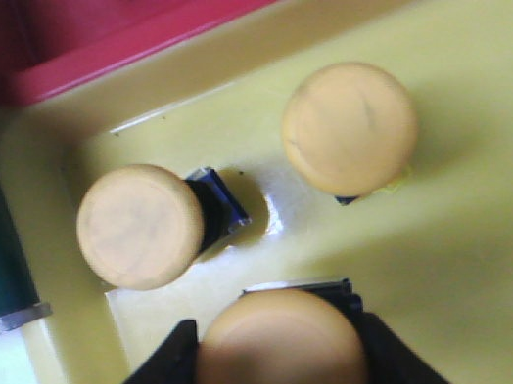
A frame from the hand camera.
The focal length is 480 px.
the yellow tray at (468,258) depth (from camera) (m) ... 0.205
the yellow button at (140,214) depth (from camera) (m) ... 0.143
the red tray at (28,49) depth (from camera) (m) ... 0.226
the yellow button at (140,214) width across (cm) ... 3.8
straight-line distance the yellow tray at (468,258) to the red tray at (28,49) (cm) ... 21.9
